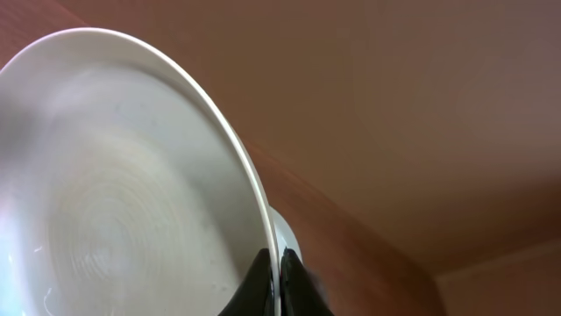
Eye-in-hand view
**Question:** Give me the depth of the surface at (97, 55).
(a) 2 centimetres (b) 11 centimetres (c) 23 centimetres (d) 5 centimetres
**Answer:** (b)

**Question:** Give me the depth of the white plate located at (115, 193).
(a) 6 centimetres (b) 12 centimetres (c) 3 centimetres (d) 1 centimetre
**Answer:** (b)

**Question:** Give me the depth of the surface at (399, 258).
(a) 79 centimetres (b) 45 centimetres
**Answer:** (a)

